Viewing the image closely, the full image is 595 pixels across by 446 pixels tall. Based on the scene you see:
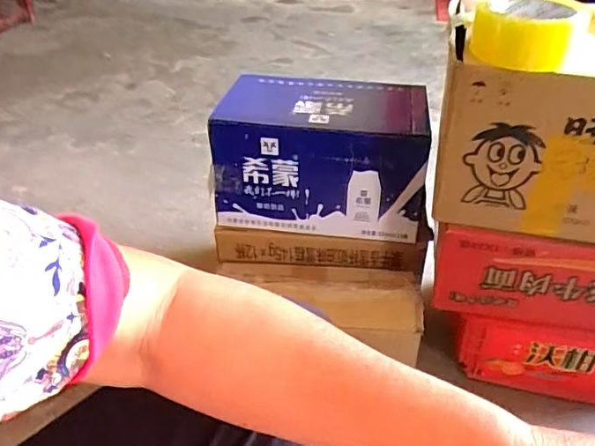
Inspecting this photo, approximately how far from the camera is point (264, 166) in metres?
0.72

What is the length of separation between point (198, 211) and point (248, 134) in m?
0.53

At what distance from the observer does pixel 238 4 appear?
90.22 inches

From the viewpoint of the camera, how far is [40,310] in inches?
9.20

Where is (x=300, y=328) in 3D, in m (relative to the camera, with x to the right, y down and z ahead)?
(0.002, 0.057, 0.273)

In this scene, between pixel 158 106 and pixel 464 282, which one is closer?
pixel 464 282

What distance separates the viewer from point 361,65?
5.912 feet

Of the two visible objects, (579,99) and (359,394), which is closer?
(359,394)

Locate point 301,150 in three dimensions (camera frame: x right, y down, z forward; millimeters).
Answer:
(7, -101, 701)

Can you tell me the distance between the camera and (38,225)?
0.826 feet

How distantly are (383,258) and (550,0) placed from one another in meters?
0.41

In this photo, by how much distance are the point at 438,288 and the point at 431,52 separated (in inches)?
60.31

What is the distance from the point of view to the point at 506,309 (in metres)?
0.67

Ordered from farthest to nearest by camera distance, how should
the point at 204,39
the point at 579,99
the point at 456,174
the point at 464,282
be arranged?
the point at 204,39
the point at 464,282
the point at 456,174
the point at 579,99

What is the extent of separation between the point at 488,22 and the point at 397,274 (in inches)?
15.09

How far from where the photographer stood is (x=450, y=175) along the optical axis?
58.1 cm

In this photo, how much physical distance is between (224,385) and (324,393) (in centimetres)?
5.3

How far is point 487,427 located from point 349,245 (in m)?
0.55

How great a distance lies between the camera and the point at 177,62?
1.90m

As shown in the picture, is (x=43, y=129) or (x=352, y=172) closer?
(x=352, y=172)

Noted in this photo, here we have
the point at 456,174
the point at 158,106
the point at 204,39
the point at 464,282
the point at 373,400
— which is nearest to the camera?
the point at 373,400

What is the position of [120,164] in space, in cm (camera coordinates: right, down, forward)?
(-45.8, -15.2, 133.9)

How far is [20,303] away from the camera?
22.8 cm
